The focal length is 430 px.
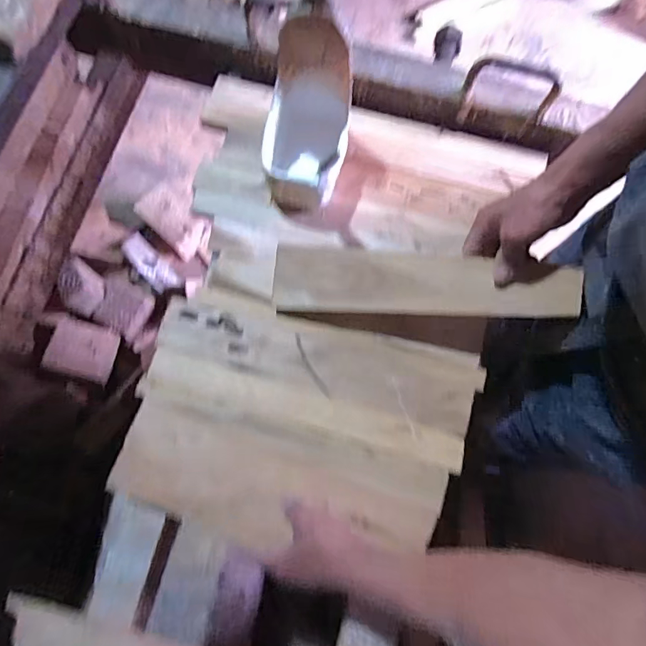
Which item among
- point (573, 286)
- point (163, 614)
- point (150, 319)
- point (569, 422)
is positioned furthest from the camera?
point (150, 319)

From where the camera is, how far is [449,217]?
607 mm

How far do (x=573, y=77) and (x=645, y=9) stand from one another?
0.38 m

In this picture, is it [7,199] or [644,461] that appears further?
[7,199]

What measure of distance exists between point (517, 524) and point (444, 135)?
621mm

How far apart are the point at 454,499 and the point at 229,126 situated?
70.0 cm

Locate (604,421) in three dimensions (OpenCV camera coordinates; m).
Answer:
(0.320, 0.112, 0.486)

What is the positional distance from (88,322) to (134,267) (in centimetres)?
20.1

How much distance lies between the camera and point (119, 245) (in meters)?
1.29

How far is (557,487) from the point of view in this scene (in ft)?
2.29

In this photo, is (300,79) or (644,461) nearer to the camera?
(644,461)

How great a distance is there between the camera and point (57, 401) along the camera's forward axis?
3.440 feet

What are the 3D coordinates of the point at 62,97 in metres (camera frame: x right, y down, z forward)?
(-0.378, -0.328, 0.623)

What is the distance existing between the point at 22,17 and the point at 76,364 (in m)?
0.81

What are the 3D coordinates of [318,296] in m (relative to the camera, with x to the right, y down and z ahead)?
(-0.006, -0.034, 0.542)

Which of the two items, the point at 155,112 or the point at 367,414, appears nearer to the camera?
the point at 367,414

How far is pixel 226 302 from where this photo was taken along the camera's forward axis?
1.874ft

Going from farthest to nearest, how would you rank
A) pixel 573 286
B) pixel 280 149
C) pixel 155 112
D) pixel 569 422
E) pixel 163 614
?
pixel 155 112 → pixel 163 614 → pixel 280 149 → pixel 569 422 → pixel 573 286

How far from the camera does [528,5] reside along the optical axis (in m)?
1.57

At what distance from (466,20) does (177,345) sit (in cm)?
170.2

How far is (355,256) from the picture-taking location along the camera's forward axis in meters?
0.53

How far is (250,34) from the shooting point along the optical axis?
1.958ft

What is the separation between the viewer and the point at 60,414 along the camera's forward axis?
1.04 meters
